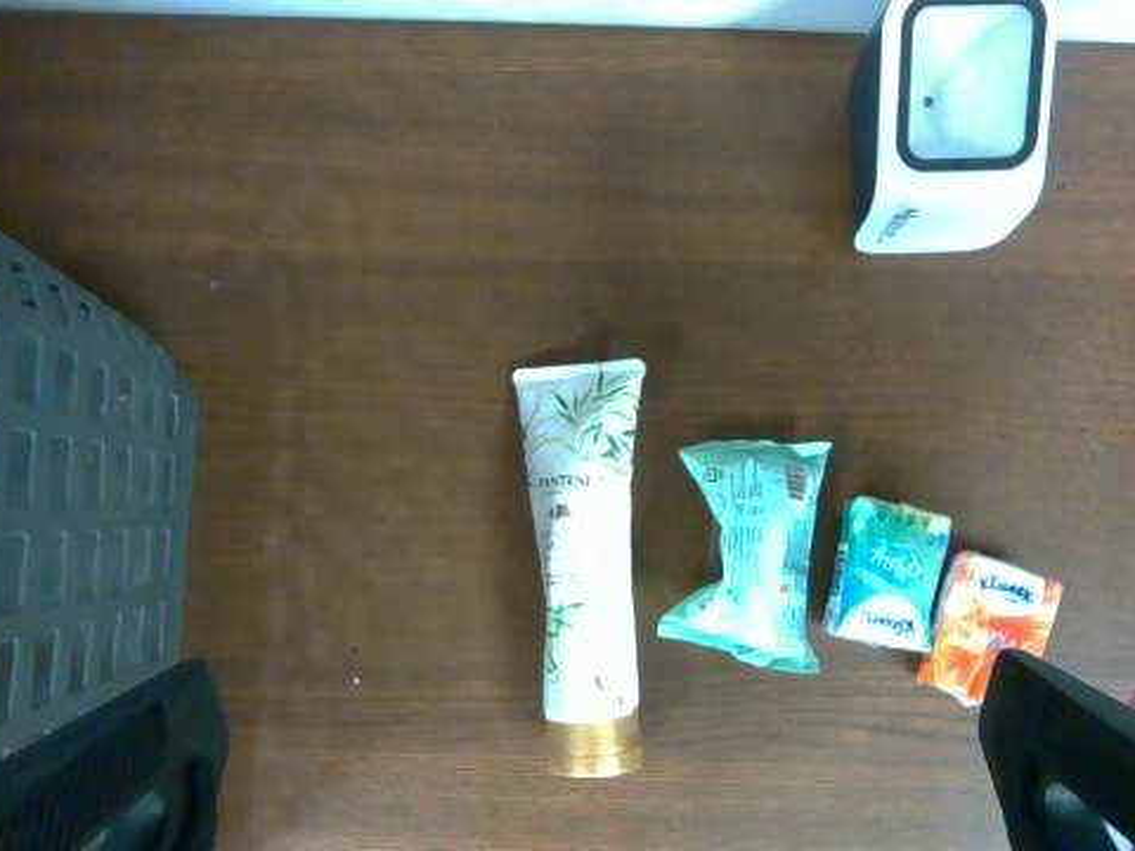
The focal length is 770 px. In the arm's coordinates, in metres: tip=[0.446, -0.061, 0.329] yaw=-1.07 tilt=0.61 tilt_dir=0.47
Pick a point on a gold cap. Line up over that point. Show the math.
Gold cap: at (594, 748)
Where the gripper would land: (593, 580)
Error right in the image ~ 0.001 m
Error up in the image ~ -0.081 m
Image right, in the arm's axes = (cos(yaw), sin(yaw)) = (cos(-1.07), sin(-1.07)) = (0.480, -0.877)
Image up, in the arm's axes = (-sin(yaw), cos(yaw)) = (0.877, 0.480)
Move = error right * image right + error up * image up = 0.001 * (0.480, -0.877) + (-0.081) * (0.877, 0.480) = (-0.071, -0.040) m
New position = tip + move = (0.446, -0.061) + (-0.071, -0.040) = (0.375, -0.101) m
Distance to move = sqrt((-0.071)**2 + (-0.040)**2) = 0.081 m
Lined up to begin with (within 0.02 m)? 0.081 >= 0.02, so no
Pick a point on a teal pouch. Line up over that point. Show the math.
Teal pouch: at (741, 615)
Where the gripper would land: (593, 580)
Error right in the image ~ 0.074 m
Error up in the image ~ -0.017 m
Image right, in the arm's axes = (cos(yaw), sin(yaw)) = (cos(-1.07), sin(-1.07)) = (0.480, -0.877)
Image up, in the arm's axes = (-sin(yaw), cos(yaw)) = (0.877, 0.480)
Move = error right * image right + error up * image up = 0.074 * (0.480, -0.877) + (-0.017) * (0.877, 0.480) = (0.021, -0.073) m
New position = tip + move = (0.446, -0.061) + (0.021, -0.073) = (0.467, -0.134) m
Distance to move = sqrt(0.021**2 + (-0.073)**2) = 0.076 m
Lined up to begin with (within 0.02 m)? 0.076 >= 0.02, so no
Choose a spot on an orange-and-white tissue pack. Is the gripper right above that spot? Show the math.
Orange-and-white tissue pack: at (999, 601)
Where the gripper would land: (593, 580)
Error right in the image ~ 0.218 m
Error up in the image ~ -0.011 m
Image right, in the arm's axes = (cos(yaw), sin(yaw)) = (cos(-1.07), sin(-1.07)) = (0.480, -0.877)
Image up, in the arm's axes = (-sin(yaw), cos(yaw)) = (0.877, 0.480)
Move = error right * image right + error up * image up = 0.218 * (0.480, -0.877) + (-0.011) * (0.877, 0.480) = (0.095, -0.196) m
New position = tip + move = (0.446, -0.061) + (0.095, -0.196) = (0.541, -0.257) m
Distance to move = sqrt(0.095**2 + (-0.196)**2) = 0.218 m
Lined up (within 0.02 m)? 0.218 >= 0.02, so no
